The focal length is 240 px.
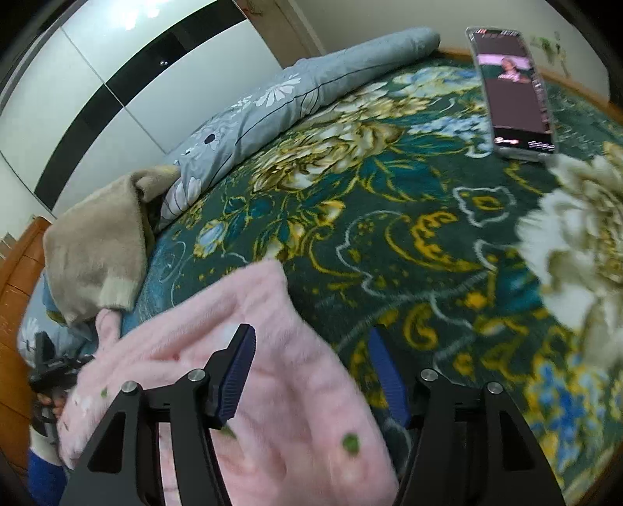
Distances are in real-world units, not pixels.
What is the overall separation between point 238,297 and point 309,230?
4.09 inches

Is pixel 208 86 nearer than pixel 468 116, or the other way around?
pixel 468 116

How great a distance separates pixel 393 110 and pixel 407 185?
0.190 metres

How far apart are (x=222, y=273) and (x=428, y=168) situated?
0.244m

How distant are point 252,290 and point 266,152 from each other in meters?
0.336

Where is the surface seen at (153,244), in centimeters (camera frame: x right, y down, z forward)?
(-33.6, -5.4, 43.5)

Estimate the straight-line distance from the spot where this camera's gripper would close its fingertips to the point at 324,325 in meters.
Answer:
0.037

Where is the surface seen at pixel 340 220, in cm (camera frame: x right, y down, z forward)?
(2.7, -4.3, 21.1)

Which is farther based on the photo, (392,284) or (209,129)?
(209,129)

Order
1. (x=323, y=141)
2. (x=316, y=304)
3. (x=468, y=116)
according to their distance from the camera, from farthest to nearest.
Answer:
(x=323, y=141), (x=468, y=116), (x=316, y=304)

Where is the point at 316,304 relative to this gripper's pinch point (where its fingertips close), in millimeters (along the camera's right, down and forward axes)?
(3, -10, 48)

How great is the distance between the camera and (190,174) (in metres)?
0.422

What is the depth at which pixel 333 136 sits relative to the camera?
0.317 meters

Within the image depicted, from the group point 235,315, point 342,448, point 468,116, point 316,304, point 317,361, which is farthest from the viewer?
point 468,116

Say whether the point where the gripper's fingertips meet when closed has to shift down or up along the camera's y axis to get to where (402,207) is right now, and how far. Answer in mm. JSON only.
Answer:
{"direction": "up", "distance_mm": 88}

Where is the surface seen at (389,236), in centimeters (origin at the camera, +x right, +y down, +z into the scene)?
(6.1, -2.5, 17.7)

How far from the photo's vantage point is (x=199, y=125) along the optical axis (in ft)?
4.380

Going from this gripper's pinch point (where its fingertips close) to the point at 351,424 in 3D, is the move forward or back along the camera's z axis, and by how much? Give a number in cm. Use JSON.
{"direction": "back", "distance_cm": 3.0}

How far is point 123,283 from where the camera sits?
0.360m

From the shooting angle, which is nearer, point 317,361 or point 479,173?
point 317,361

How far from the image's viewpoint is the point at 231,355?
87 millimetres

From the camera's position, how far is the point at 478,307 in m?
0.120

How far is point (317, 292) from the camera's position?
0.183m

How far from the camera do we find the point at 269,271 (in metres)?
0.152

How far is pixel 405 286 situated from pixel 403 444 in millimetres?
101

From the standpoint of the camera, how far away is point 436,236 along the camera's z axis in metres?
0.158

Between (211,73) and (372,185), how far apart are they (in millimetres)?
1694
